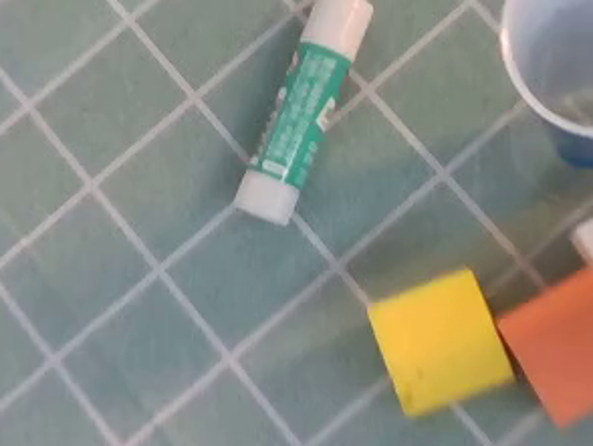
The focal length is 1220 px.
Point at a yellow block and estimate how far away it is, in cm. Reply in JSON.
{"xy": [436, 333], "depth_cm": 37.0}
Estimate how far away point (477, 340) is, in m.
0.37
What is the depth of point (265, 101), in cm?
43.3
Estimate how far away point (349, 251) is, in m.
0.42
